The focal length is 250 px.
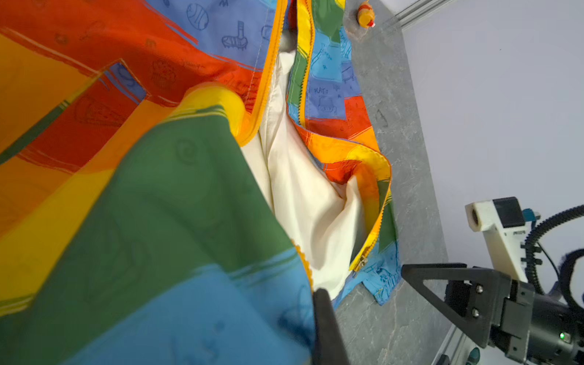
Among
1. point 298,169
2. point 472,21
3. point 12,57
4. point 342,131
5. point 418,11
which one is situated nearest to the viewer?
point 12,57

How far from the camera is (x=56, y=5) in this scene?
135mm

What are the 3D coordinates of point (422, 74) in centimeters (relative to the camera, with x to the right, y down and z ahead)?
(35.6, -27.3, 63.8)

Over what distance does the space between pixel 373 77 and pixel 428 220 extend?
0.316m

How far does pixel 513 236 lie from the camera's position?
232 millimetres

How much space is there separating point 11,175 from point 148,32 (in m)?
0.107

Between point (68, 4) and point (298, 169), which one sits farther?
point (298, 169)

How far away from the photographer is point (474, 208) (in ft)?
0.833

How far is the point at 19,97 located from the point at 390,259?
38.8 centimetres

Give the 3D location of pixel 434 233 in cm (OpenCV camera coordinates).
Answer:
(32.6, 10.8, 55.8)

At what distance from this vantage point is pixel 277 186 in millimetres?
212

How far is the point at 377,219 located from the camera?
0.901 feet

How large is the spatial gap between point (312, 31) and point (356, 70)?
163 millimetres

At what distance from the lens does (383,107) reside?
468 millimetres

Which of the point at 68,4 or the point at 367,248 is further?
the point at 367,248

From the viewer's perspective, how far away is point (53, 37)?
5.33 inches

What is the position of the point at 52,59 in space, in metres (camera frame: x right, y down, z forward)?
(-0.129, -0.062, 0.135)

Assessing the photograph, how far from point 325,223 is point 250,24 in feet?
0.619

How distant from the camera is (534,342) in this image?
0.696ft

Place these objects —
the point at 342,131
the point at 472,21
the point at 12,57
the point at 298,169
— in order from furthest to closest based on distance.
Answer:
the point at 472,21, the point at 342,131, the point at 298,169, the point at 12,57

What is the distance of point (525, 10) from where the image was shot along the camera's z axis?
19.75 inches

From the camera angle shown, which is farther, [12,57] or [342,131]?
[342,131]

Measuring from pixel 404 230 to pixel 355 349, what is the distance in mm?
426
